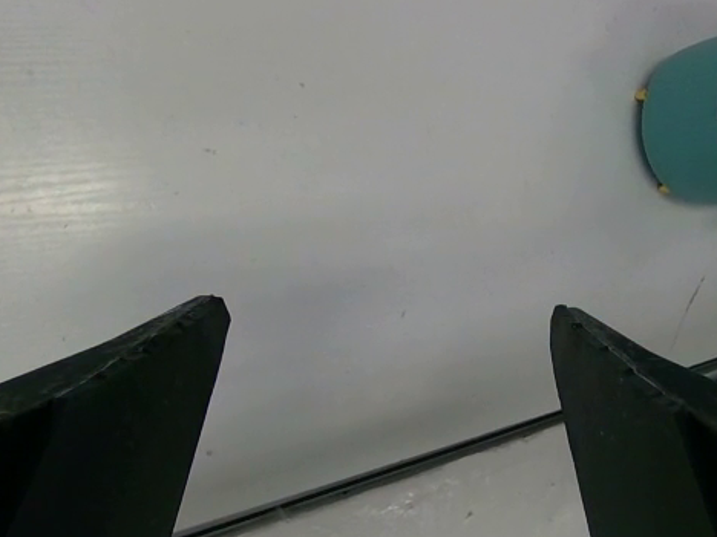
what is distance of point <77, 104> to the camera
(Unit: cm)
36.1
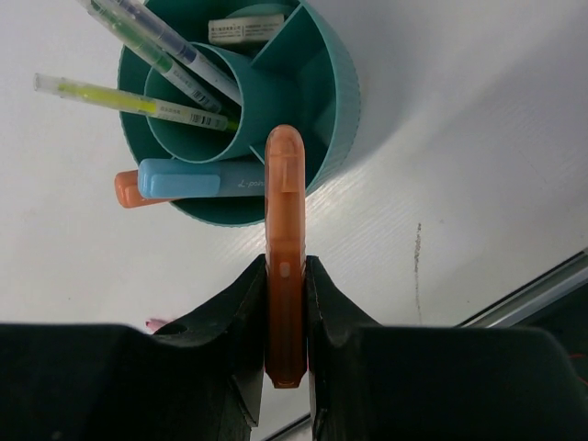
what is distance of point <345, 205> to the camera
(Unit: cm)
29.9
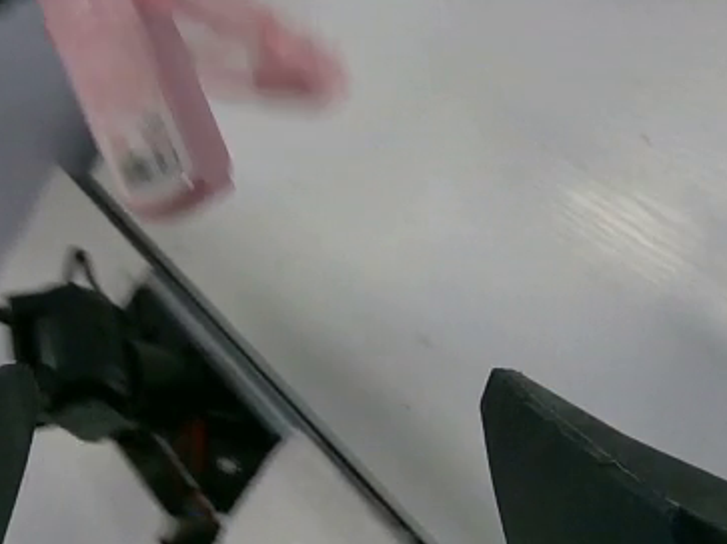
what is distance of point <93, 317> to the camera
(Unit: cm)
47.4
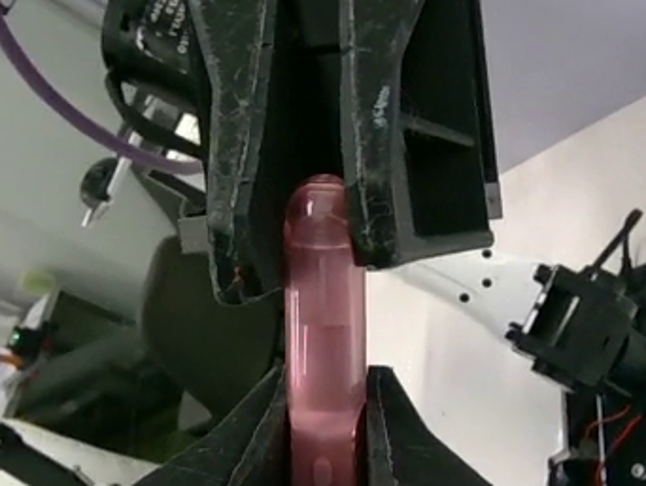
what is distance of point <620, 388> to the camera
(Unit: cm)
55.9
